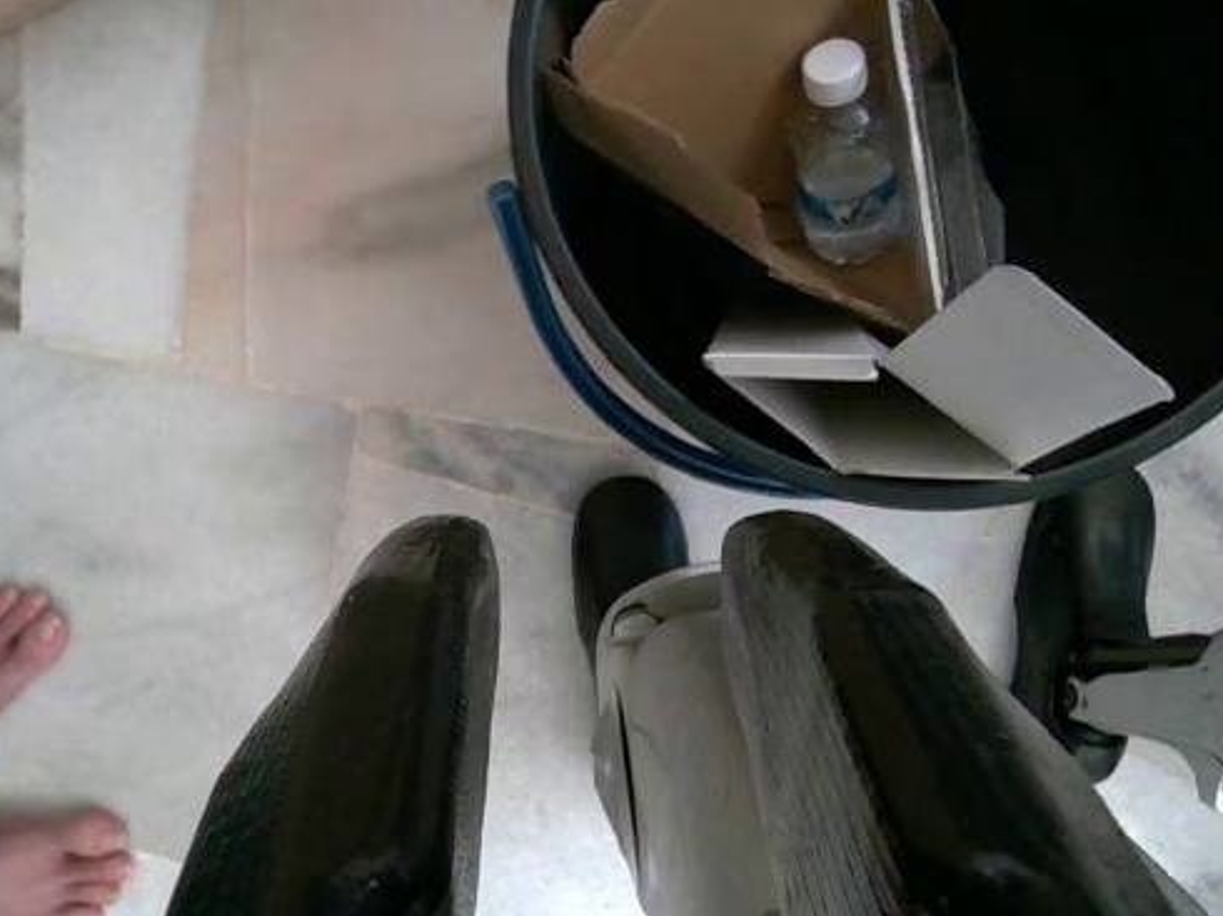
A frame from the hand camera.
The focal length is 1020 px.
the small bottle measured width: 4.6 cm
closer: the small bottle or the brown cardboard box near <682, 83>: the brown cardboard box
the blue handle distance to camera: 45.3 cm
